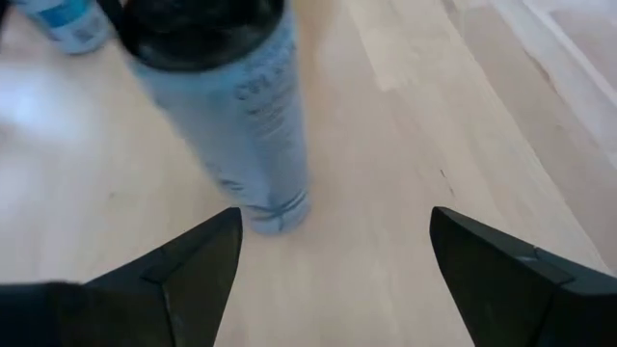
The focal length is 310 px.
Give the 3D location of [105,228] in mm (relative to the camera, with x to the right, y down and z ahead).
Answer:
(-149, 42, 232)

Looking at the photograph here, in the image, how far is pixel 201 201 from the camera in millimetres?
237

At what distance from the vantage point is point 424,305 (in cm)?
19.5

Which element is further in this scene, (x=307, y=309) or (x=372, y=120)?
(x=372, y=120)

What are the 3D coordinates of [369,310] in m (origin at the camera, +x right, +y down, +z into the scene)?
(0.040, 0.086, 0.196)

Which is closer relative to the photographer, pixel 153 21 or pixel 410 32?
pixel 153 21

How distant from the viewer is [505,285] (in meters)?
0.073

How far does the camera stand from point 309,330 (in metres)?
0.193

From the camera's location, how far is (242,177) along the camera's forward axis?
0.140 m

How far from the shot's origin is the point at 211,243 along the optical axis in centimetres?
7.8

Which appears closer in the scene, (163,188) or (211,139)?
(211,139)

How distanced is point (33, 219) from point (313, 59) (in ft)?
0.875

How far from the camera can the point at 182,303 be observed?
0.065m

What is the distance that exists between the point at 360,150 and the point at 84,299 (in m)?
0.223

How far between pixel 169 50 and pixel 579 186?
27.7 centimetres

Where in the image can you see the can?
(227, 107)

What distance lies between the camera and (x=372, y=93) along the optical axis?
0.900 feet

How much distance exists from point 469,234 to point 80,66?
0.380 metres
